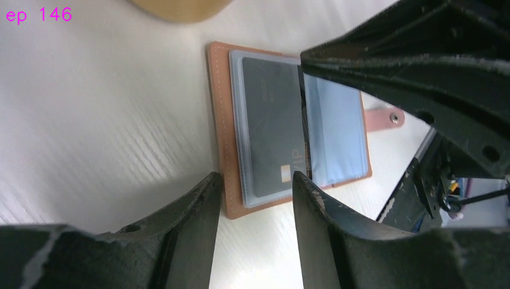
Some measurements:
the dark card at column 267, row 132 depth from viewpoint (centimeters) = 17
